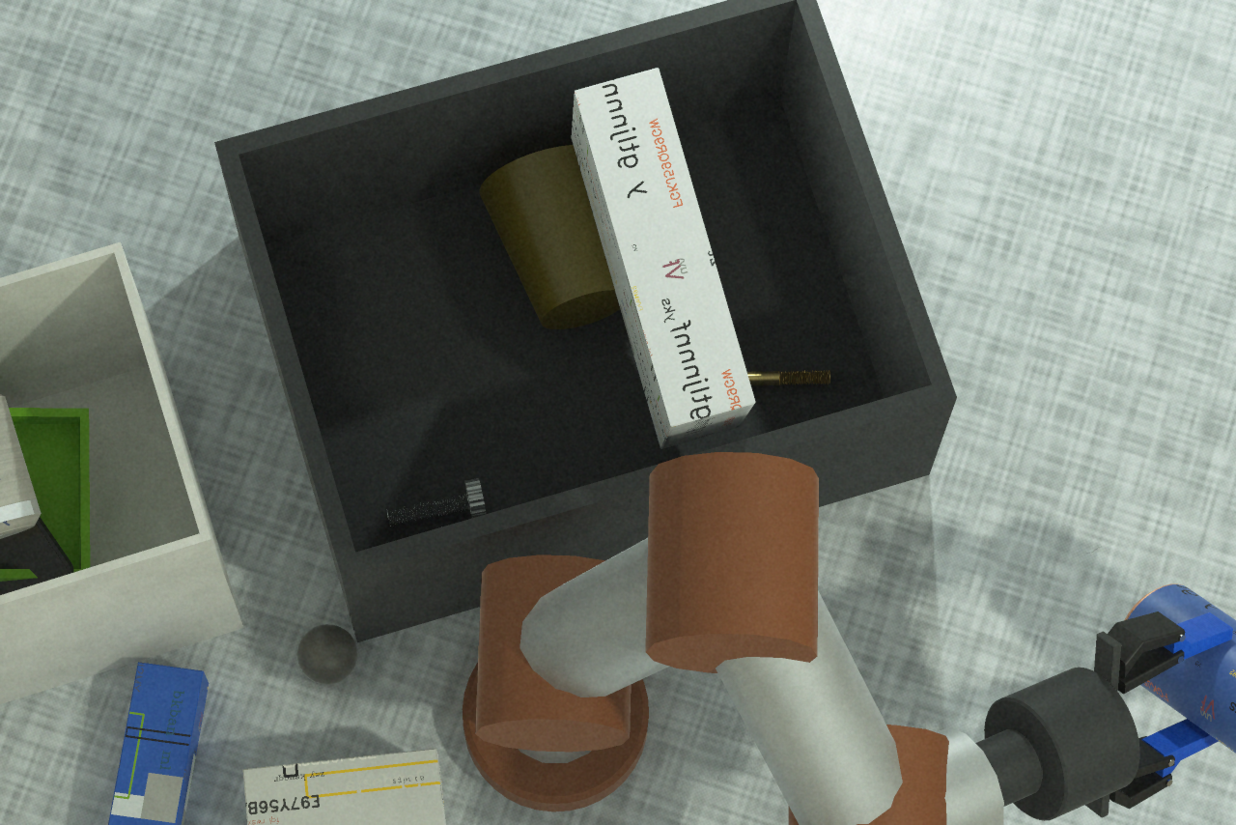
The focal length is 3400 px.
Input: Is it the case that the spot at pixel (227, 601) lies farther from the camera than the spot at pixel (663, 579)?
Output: Yes.
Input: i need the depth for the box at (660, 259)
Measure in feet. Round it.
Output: 7 ft.
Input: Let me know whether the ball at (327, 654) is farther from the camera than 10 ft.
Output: No.
